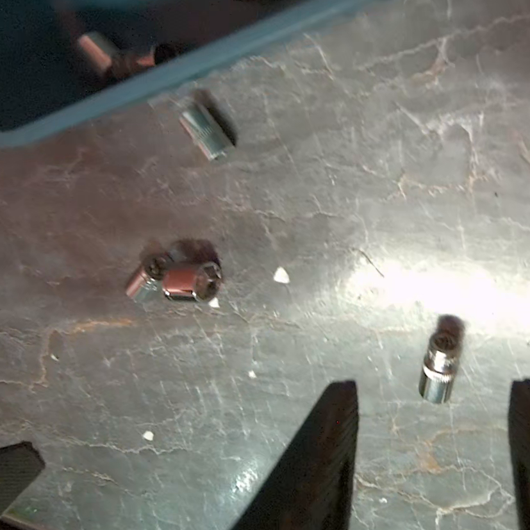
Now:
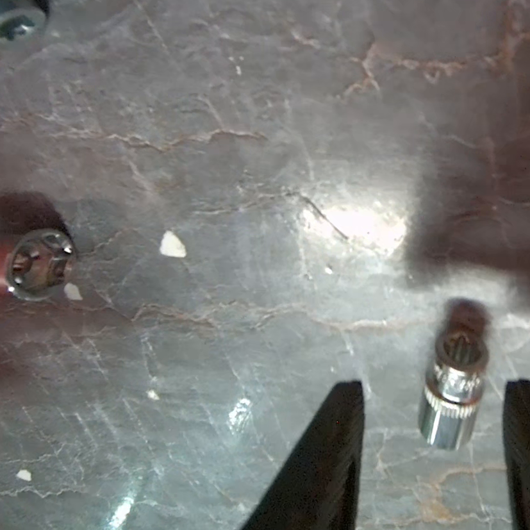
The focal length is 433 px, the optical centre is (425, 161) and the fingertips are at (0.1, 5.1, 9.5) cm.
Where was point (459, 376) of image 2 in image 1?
[442, 356]
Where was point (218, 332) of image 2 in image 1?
[301, 331]
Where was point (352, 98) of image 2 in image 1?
[391, 200]
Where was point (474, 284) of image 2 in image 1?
[453, 306]
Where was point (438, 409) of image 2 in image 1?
[432, 378]
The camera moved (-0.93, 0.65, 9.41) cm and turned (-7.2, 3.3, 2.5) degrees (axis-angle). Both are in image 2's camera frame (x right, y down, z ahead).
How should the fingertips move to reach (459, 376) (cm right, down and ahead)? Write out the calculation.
Match in image 1: (442, 356)
Lens distortion: small, but non-square pixels can throw off triangulation
Depth ≈ 10.6 cm
Right of the camera ≈ 0.8 cm
Down from the camera ≈ 4.9 cm
From the fingertips = (right, down, depth) - fingertips = (0.8, 4.9, 10.6) - (0.1, 5.1, 9.5) = (0.7, -0.2, 1.1) cm
Would the fingertips close on that exact spot? maybe
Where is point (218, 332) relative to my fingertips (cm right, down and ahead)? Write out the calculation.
Match in image 1: (301, 331)
Lens distortion: small
Corrected for the turn = (301, 331) rotated by (7.2, -3.3, -2.5) degrees = (285, 279)
Disparity in x = 285 - 218 = 67 px
Pixels from centre = 285 - 425 = -140 px
Depth = (focal length * move right - pixels from centre * move ahead) / disparity = (433 * (-0.93) - (-140) * 9.41) / 67 = (-402.69 - (-1317.4)) / 67 = 914.71 / 67 = 13.7 cm
Right of the camera ≈ -6.6 cm
Down from the camera ≈ 5.0 cm
From the fingertips = (right, down, depth) - fingertips = (-6.6, 5.0, 13.7) - (0.1, 5.1, 9.5) = (-6.7, -0.1, 4.2) cm
Would the fingertips close on that exact spot? no
